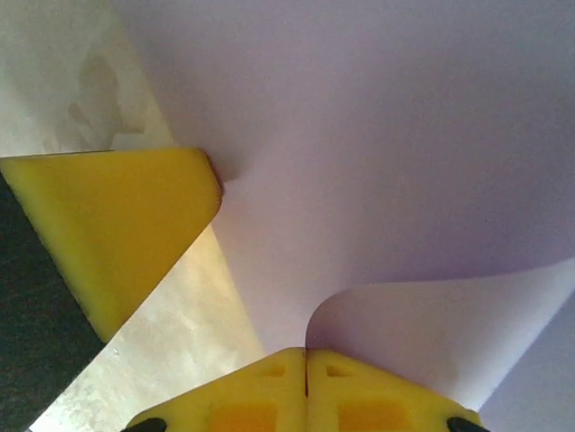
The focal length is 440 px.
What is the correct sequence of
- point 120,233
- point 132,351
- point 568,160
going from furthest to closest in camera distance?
point 132,351 → point 120,233 → point 568,160

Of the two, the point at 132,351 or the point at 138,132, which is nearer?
the point at 138,132

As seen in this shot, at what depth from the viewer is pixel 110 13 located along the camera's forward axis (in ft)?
0.384

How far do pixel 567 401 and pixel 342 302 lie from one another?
45mm

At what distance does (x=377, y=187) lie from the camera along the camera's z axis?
0.268 ft

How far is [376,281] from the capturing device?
9.1 cm

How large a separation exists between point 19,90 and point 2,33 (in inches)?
0.85

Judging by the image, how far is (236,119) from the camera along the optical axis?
100 mm

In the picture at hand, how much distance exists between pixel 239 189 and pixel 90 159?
3.7 centimetres

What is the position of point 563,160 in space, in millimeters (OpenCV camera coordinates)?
(38, -8, 59)

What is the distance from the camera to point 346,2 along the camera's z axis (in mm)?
72

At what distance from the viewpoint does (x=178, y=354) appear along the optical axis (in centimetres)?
17.1

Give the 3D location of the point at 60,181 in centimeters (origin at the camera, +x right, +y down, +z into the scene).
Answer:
(-3.9, -0.6, 7.7)

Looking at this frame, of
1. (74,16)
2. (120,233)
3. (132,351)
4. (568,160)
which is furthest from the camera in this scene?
(132,351)

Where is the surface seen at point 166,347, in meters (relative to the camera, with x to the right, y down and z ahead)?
(-0.048, 0.052, 0.176)

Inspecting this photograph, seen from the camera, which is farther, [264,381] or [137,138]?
[137,138]

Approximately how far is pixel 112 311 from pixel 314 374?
1.50 inches

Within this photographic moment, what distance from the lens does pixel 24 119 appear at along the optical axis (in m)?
0.186

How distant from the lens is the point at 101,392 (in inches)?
10.58

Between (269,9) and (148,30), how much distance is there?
42 mm

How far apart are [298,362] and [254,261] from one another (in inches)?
1.49

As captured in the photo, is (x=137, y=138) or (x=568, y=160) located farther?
(x=137, y=138)

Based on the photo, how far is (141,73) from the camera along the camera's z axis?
118mm
